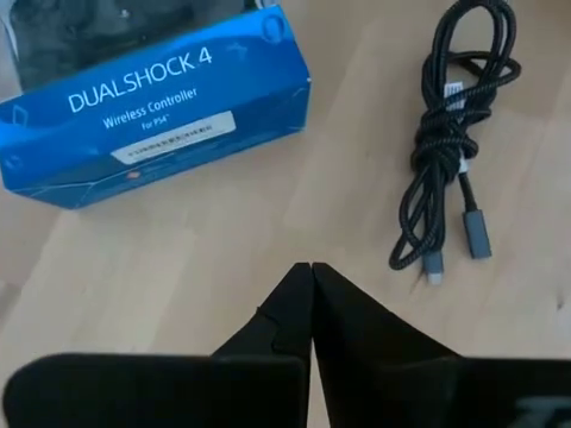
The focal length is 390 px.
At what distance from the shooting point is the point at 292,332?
67 millimetres

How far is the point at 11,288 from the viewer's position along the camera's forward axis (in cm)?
24.3

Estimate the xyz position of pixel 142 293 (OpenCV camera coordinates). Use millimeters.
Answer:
(-93, 51, 245)

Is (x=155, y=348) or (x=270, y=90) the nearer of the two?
(x=270, y=90)

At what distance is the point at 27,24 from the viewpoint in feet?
0.733

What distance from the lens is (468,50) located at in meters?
0.275

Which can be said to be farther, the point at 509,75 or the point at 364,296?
the point at 509,75

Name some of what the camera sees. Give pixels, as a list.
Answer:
- cable (456, 133)

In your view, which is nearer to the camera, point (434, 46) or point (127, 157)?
point (127, 157)

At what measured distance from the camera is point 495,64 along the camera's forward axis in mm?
247

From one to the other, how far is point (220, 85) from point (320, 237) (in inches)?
4.47

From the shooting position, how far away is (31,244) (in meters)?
0.248

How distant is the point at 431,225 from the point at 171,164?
0.534ft

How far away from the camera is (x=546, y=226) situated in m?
0.258

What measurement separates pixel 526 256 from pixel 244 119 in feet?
0.660

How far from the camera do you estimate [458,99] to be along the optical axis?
0.240 m

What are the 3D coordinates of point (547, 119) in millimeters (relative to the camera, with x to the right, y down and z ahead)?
(180, -65, 269)
